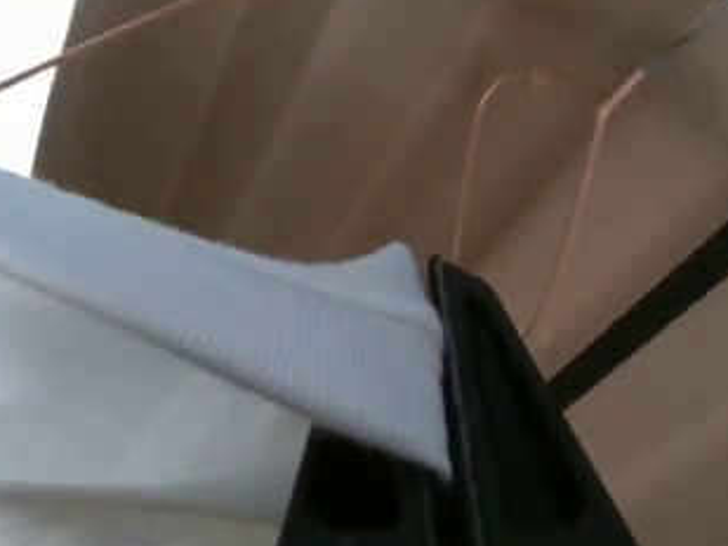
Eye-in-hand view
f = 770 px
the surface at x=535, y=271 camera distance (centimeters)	73.8
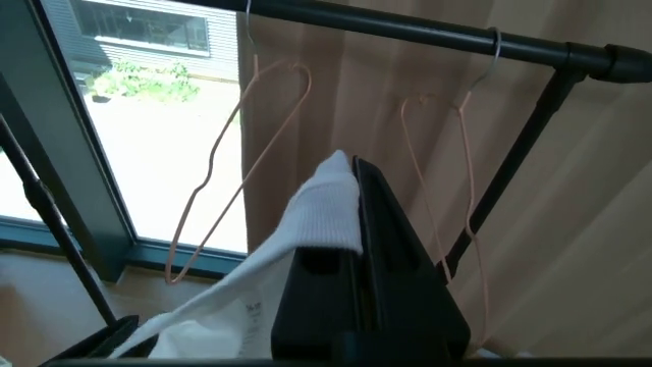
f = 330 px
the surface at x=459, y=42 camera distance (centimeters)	33.7
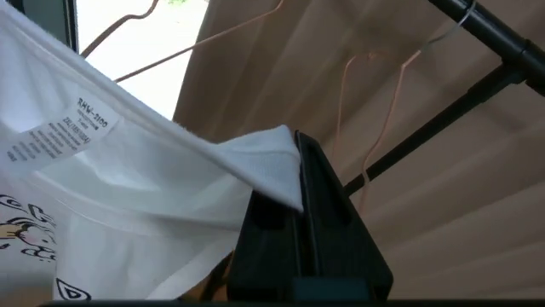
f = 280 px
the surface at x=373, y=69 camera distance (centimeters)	58.9
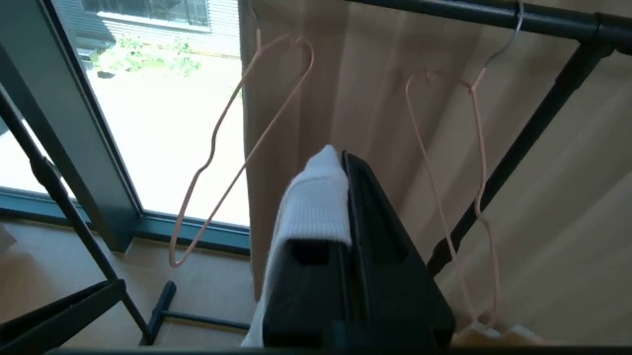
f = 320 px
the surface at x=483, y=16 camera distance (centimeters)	30.3
